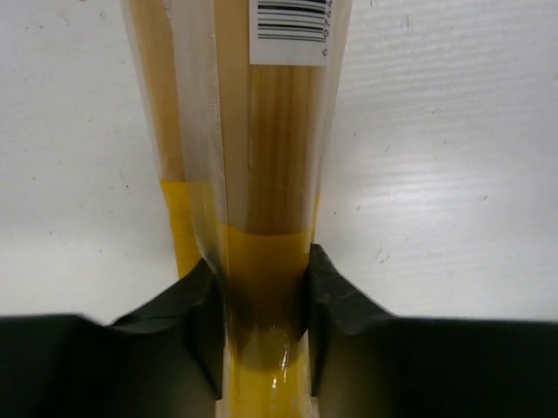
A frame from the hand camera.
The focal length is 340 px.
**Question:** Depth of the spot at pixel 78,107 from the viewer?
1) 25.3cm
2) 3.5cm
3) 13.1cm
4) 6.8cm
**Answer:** 3

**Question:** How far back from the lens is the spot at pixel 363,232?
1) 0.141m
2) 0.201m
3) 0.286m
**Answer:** 1

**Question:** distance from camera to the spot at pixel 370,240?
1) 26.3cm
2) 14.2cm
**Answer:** 2

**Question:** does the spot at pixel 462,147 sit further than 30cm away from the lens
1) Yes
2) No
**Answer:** 2

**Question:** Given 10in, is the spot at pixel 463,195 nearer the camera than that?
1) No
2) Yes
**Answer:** 2

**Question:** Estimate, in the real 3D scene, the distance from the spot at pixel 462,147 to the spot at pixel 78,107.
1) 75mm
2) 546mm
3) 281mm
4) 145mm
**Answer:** 4

